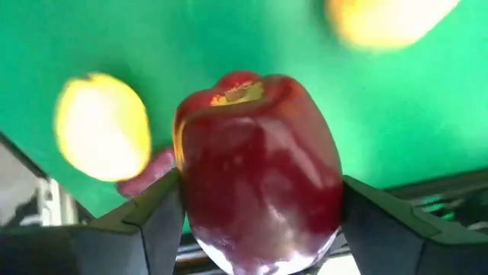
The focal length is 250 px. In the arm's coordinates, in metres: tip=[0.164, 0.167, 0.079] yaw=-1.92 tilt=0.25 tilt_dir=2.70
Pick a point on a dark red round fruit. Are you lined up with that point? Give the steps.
Dark red round fruit: pixel (255, 176)
Spot straight below the gripper: (269, 181)
Offset right in the picture ≈ -0.006 m
Offset up in the picture ≈ 0.026 m
Picture right, in the arm's axes = (cos(yaw), sin(yaw)) = (cos(-1.92), sin(-1.92)) = (-0.342, -0.940)
Picture up, in the arm's axes = (-sin(yaw), cos(yaw)) = (0.940, -0.342)
Move = offset right × picture right + offset up × picture up = -0.006 × (-0.342, -0.940) + 0.026 × (0.940, -0.342) = (0.026, -0.003) m
New position = tip + move = (0.164, 0.167) + (0.026, -0.003) = (0.190, 0.164) m
Length of the move = √(0.026² + (-0.003)²) = 0.026 m
Lined up (within 0.02 m)? 0.026 ≥ 0.02, so no
